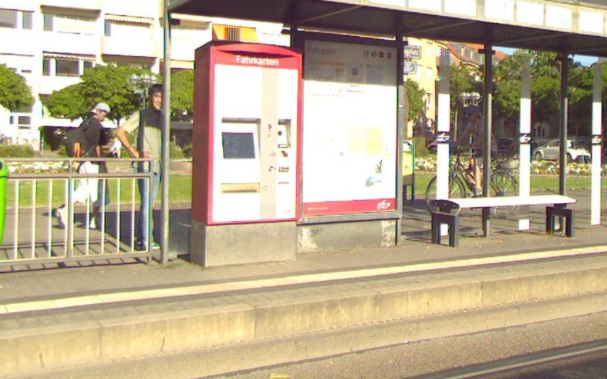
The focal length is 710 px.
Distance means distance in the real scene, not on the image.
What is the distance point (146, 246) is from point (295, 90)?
220 cm

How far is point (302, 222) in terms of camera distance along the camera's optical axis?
729 cm

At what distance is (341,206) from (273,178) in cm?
118

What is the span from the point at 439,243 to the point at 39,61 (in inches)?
1974

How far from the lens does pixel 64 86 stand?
1600 inches

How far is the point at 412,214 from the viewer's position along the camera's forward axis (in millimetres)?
10720

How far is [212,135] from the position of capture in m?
6.27

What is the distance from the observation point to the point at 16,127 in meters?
41.2

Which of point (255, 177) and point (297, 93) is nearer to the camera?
point (255, 177)

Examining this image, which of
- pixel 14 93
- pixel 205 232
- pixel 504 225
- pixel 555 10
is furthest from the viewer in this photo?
pixel 14 93

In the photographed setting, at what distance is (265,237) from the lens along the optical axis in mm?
6683

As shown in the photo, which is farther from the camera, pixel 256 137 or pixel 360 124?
pixel 360 124

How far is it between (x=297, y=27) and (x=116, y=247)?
2909mm

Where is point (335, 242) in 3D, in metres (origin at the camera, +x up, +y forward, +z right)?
(-0.53, 7.56, 0.35)

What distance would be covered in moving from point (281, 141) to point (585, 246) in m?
3.29

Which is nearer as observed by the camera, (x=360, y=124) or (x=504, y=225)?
(x=360, y=124)

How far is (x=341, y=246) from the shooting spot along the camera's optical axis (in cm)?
743

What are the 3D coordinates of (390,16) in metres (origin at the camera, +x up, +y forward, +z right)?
(1.83, 7.65, 0.95)

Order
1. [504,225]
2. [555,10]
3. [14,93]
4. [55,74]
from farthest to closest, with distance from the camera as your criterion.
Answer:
[55,74] → [14,93] → [504,225] → [555,10]

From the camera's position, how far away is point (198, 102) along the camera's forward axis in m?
6.39

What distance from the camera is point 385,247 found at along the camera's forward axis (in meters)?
7.39

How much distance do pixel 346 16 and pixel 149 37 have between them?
43.9 m

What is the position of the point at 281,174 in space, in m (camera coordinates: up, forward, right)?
(0.14, 6.60, -0.20)
